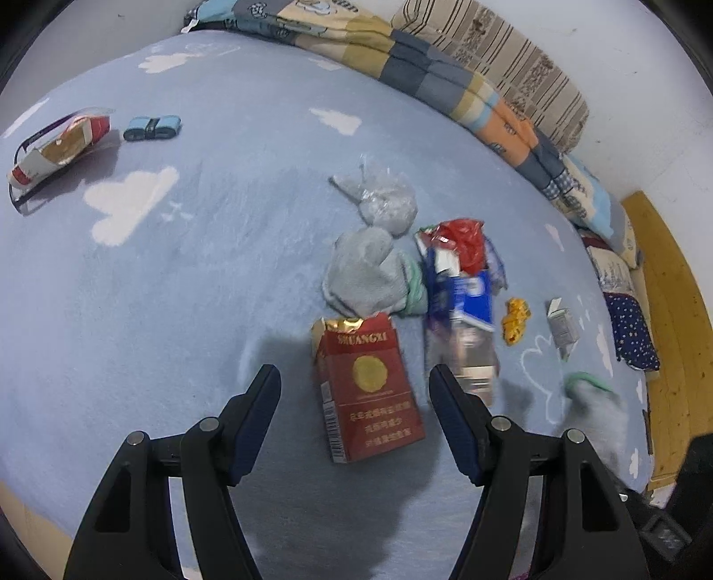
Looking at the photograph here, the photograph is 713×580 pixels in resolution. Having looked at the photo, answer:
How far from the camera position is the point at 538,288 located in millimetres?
356

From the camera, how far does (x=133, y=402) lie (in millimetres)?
107

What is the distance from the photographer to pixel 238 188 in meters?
0.20

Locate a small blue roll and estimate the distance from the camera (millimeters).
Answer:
(152, 128), 178 millimeters

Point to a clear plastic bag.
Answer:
(386, 201)

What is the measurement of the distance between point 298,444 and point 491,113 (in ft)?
2.64

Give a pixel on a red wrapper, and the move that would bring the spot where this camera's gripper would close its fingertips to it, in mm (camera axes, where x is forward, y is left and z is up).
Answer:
(464,236), offset (97, -97, 89)

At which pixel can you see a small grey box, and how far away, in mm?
(563, 326), 296 mm

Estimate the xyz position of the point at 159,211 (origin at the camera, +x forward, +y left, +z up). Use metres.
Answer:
(0.165, 0.153, 0.066)

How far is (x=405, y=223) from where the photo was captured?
0.783ft

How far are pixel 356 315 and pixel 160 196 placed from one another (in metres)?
0.18

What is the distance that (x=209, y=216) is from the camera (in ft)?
0.60

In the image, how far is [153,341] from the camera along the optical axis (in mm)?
129

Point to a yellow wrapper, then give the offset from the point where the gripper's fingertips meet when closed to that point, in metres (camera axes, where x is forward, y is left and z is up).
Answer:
[514,321], offset (0.131, -0.173, 0.008)

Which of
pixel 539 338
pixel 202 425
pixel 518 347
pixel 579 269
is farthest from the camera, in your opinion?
pixel 579 269

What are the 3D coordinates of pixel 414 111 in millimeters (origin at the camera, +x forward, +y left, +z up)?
(494, -129, 410)

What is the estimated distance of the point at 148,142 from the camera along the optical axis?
185 millimetres

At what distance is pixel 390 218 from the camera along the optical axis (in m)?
0.23

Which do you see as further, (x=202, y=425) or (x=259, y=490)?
(x=259, y=490)

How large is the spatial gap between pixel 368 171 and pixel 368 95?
29.2cm

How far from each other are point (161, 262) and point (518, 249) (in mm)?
457

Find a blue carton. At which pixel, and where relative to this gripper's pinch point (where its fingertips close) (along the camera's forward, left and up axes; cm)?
(464, 303), offset (4.7, -7.4, 3.0)

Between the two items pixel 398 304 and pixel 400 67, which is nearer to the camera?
pixel 398 304
